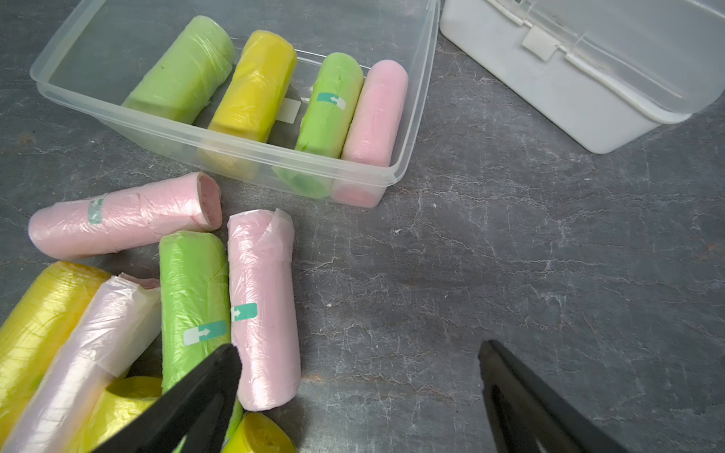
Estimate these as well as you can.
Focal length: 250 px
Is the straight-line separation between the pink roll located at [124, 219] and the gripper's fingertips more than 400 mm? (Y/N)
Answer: N.
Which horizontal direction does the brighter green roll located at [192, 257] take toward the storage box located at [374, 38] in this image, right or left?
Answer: Right.
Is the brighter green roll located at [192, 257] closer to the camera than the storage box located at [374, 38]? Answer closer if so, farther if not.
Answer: Closer.
